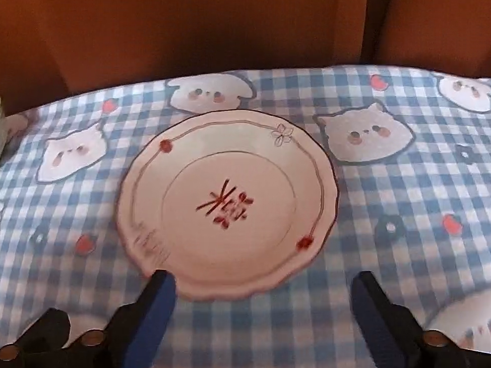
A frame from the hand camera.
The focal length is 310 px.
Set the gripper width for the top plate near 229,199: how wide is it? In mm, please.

171 mm

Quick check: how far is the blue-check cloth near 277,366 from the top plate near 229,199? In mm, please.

138 mm

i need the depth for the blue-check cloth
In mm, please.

193 mm

